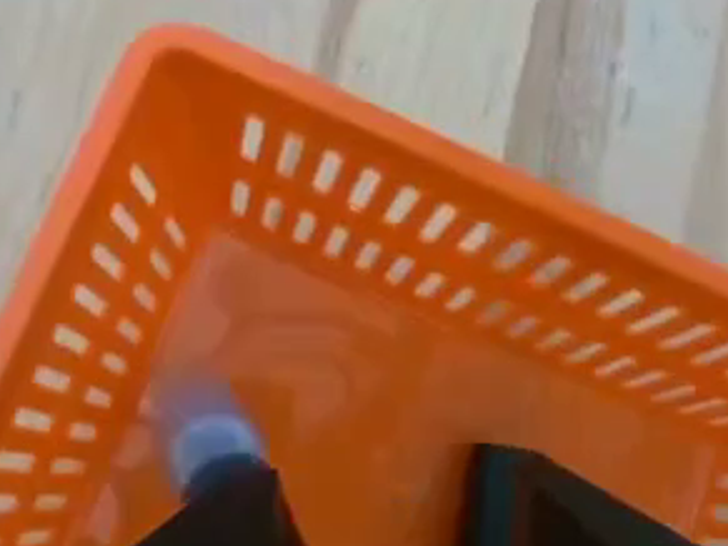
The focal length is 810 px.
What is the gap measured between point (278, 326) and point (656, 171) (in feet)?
0.317

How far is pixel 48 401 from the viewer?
0.125 metres

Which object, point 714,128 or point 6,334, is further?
point 714,128

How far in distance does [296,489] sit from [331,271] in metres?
0.046

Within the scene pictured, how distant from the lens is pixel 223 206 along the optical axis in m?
0.165

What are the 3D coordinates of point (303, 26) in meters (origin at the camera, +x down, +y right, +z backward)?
(-0.055, -0.014, -0.187)

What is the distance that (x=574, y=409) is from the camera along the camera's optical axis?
0.592 feet

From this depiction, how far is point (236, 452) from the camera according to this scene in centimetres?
14.3

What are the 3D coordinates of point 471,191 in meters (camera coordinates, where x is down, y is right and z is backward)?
(-0.012, 0.016, -0.129)

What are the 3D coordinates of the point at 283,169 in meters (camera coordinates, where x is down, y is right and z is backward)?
(-0.018, -0.014, -0.144)

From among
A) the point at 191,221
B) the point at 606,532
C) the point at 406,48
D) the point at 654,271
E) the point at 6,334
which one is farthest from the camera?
the point at 406,48

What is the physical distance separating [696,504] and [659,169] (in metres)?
0.078

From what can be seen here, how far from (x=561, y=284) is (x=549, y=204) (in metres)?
0.023

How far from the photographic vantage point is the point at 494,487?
162 mm

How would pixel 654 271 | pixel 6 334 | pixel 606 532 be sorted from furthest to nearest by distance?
1. pixel 654 271
2. pixel 6 334
3. pixel 606 532

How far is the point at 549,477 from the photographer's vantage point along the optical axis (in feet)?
0.317

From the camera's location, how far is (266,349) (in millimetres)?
170

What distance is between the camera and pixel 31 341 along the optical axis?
4.45 inches

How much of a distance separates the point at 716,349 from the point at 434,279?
0.172ft

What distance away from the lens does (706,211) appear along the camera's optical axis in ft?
0.646

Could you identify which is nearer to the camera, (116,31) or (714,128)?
(116,31)

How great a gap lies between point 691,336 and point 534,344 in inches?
1.39

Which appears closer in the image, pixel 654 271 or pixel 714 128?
pixel 654 271
